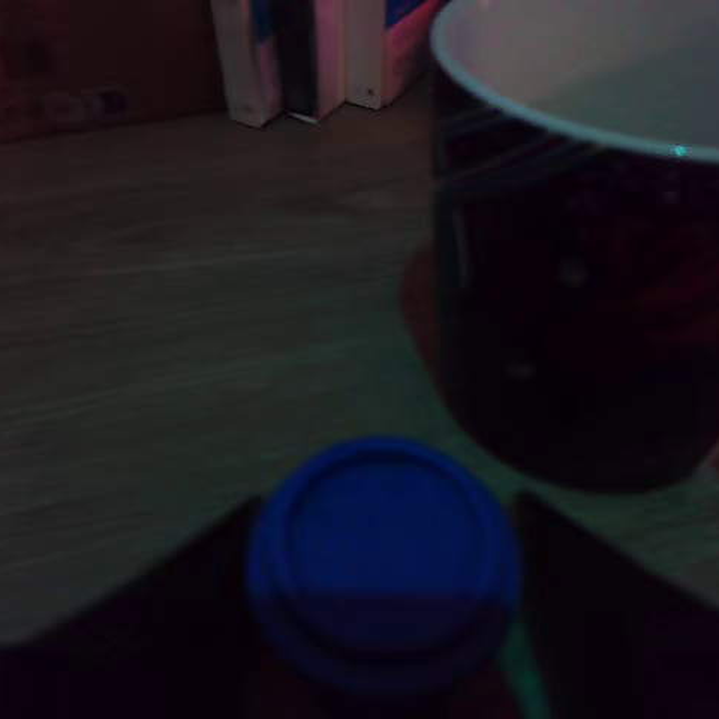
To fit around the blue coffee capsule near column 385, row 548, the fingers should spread 3 cm.
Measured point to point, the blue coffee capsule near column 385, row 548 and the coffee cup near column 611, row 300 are 5 cm apart.
